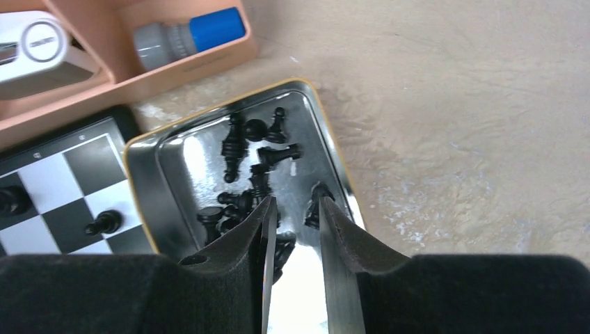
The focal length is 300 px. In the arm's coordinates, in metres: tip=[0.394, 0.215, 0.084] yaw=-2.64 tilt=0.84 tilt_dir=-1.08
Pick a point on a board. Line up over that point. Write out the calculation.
Board: pixel (66, 166)
Going straight down, the gripper lands at: (297, 187)
Error right in the image: about -0.152 m
Error up in the image: about 0.016 m
Image right, in the arm's axes = (cos(yaw), sin(yaw)) = (cos(-2.64), sin(-2.64)) = (-0.877, -0.481)
Image up, in the arm's axes = (-sin(yaw), cos(yaw)) = (0.481, -0.877)
Move = error right * image right + error up * image up = -0.152 * (-0.877, -0.481) + 0.016 * (0.481, -0.877) = (0.141, 0.059) m
Goal = tip + move = (0.394, 0.215) + (0.141, 0.059) = (0.535, 0.274) m
Distance to move = sqrt(0.141^2 + 0.059^2) = 0.153 m
Lined up before moving (within 0.02 m)? 0.153 >= 0.02, so no
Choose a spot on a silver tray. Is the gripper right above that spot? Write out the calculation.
Silver tray: pixel (174, 163)
Going straight down, the gripper lands at: (297, 187)
Error right in the image: about -0.086 m
Error up in the image: about 0.018 m
Image right, in the arm's axes = (cos(yaw), sin(yaw)) = (cos(-2.64), sin(-2.64)) = (-0.877, -0.481)
Image up, in the arm's axes = (-sin(yaw), cos(yaw)) = (0.481, -0.877)
Move = error right * image right + error up * image up = -0.086 * (-0.877, -0.481) + 0.018 * (0.481, -0.877) = (0.084, 0.026) m
Goal = tip + move = (0.394, 0.215) + (0.084, 0.026) = (0.478, 0.241) m
Distance to move = sqrt(0.084^2 + 0.026^2) = 0.088 m
Lined up (within 0.02 m)? 0.088 >= 0.02, so no
